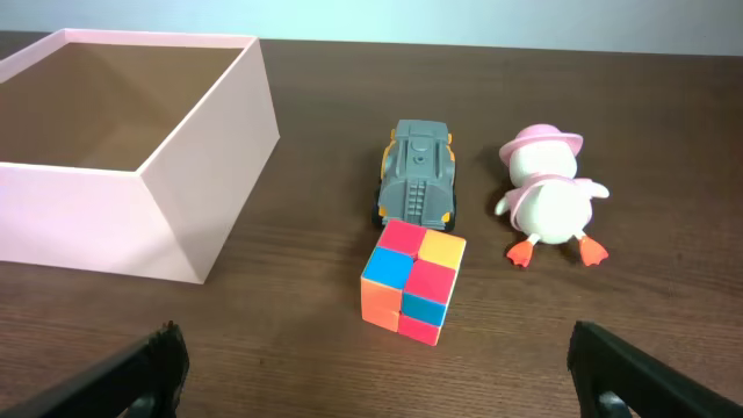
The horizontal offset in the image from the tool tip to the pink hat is 14.0 cm to the right.
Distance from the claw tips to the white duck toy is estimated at 21.9 cm.
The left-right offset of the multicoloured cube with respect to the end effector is 2.2 cm to the right.
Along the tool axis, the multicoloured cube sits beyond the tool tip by 10.3 cm.
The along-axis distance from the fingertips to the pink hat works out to 23.5 cm.
